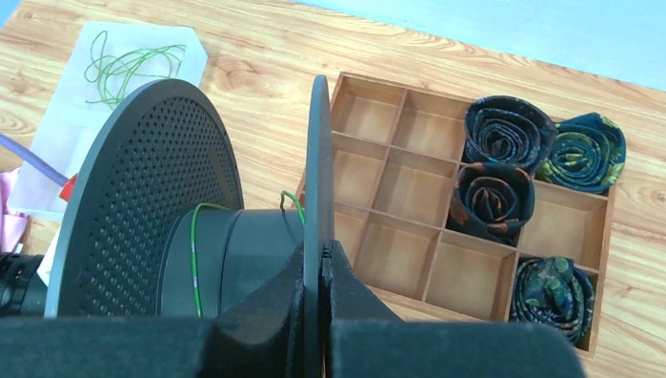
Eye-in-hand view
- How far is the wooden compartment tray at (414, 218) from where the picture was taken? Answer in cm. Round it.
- about 51 cm
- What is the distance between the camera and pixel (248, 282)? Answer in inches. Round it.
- about 6 in
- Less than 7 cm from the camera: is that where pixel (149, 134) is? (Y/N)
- N
